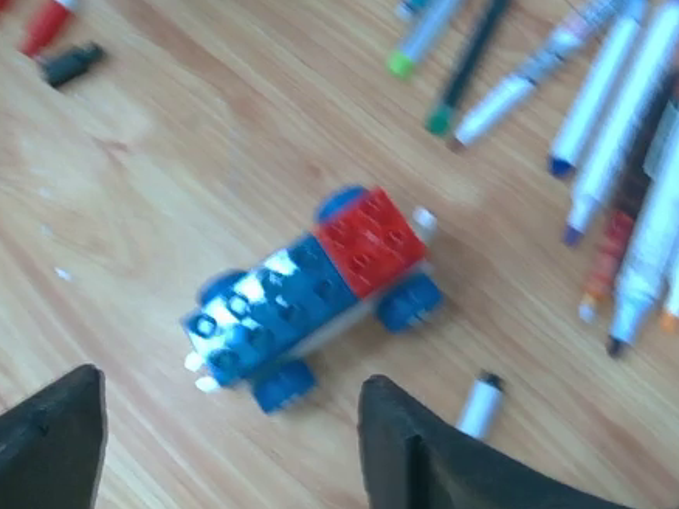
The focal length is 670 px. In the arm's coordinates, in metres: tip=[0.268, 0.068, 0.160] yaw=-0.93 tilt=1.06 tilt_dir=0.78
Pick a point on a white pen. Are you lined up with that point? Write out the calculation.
White pen: at (672, 22)
Spot straight below the gripper: (334, 403)
Offset right in the image ≈ 0.144 m
Offset up in the image ≈ 0.150 m
Image right, in the arm's axes = (cos(yaw), sin(yaw)) = (cos(-0.93), sin(-0.93)) = (0.598, -0.802)
Image up, in the arm's axes = (-sin(yaw), cos(yaw)) = (0.802, 0.598)
Move = offset right · image right + offset up · image up = 0.144 · (0.598, -0.802) + 0.150 · (0.802, 0.598) = (0.206, -0.026) m
Target = tip + move = (0.268, 0.068) + (0.206, -0.026) = (0.474, 0.042) m
Distance to move = √(0.206² + (-0.026)²) = 0.208 m
Lined up (within 0.02 m)? 0.208 ≥ 0.02, so no
